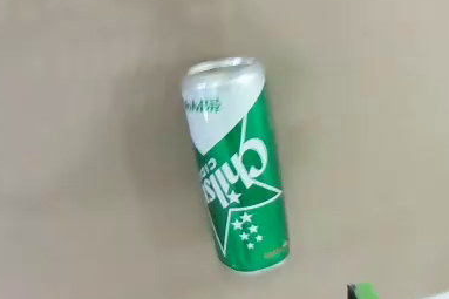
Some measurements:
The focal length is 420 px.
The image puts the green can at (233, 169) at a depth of 24 centimetres.
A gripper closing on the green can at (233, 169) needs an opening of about 5 centimetres.
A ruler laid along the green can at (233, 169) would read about 13 centimetres.
